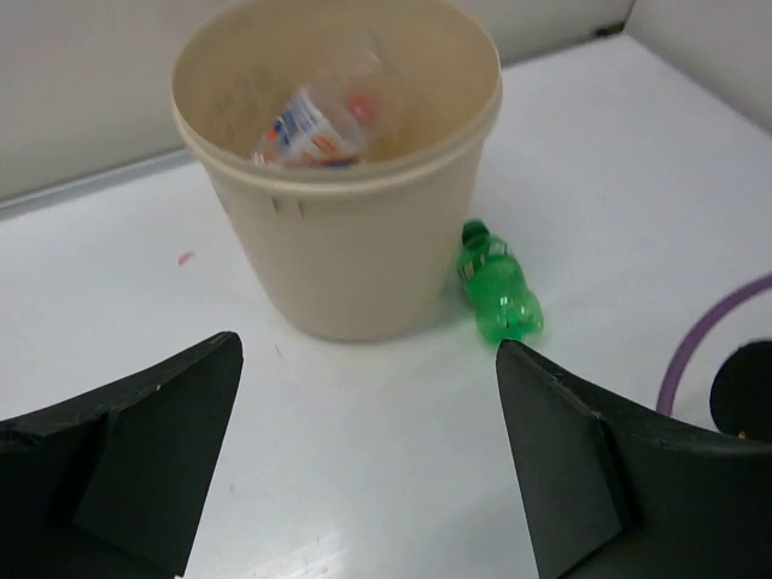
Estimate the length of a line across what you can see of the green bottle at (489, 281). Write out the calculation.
Physical size ≈ 5.9 cm
Opposite edges: (464, 291), (521, 270)
Apparent size = √((521 - 464)² + (291 - 270)²) = 61 px
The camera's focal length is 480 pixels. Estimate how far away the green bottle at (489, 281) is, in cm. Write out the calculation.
Depth = focal length · physical size / apparent size = 480 · 5.9 / 61 = 46.4 cm
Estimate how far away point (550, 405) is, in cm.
10.0
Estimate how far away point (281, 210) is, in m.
0.302
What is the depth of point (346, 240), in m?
0.325
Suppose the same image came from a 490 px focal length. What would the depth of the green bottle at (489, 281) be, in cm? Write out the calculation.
Depth = focal length · physical size / apparent size = 490 · 5.9 / 61 = 47.4 cm
